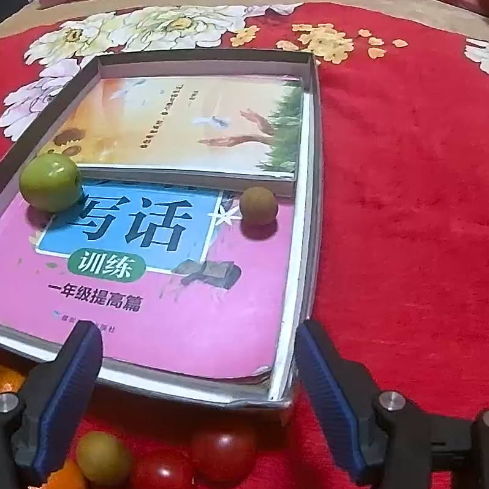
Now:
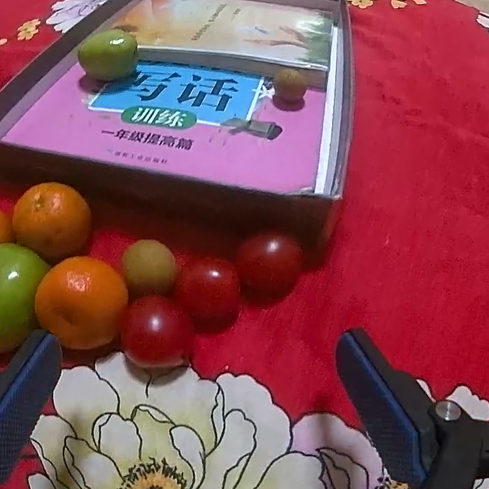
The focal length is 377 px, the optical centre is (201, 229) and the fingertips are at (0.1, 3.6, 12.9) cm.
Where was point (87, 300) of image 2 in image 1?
out of view
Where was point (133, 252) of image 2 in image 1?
[85, 451]
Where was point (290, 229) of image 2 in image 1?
[244, 420]
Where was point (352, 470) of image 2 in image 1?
out of view
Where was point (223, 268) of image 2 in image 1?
[175, 464]
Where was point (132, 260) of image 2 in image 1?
[84, 461]
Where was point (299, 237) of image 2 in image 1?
[255, 423]
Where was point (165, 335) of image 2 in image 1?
out of view
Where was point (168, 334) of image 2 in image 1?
out of view
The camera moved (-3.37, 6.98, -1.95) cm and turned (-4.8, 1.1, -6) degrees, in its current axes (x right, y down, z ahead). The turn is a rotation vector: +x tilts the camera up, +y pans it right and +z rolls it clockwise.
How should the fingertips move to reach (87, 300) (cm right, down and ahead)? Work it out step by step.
In image 1: out of view, so can't triangulate
Depth by eye ≈ 14.7 cm
Right of the camera ≈ -4.6 cm
Down from the camera ≈ 2.9 cm
Offset = (right, down, depth) - fingertips = (-4.6, 2.9, 14.7) - (0.1, 3.6, 12.9) = (-4.7, -0.7, 1.8) cm
Between the fingers? no
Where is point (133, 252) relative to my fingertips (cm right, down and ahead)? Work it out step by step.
In image 1: (85, 451)
Lens distortion: too large to triangulate
Depth by eye ≈ 16.8 cm
Right of the camera = (x - centre x) * depth / focal length = (133 - 201) * 16.8 / 377 = -3.0 cm
Down from the camera = (y - centre y) * depth / focal length = (252 - 229) * 16.8 / 377 = 1.0 cm
Offset = (right, down, depth) - fingertips = (-3.0, 1.0, 16.8) - (0.1, 3.6, 12.9) = (-3.1, -2.6, 3.9) cm
Between the fingers? no
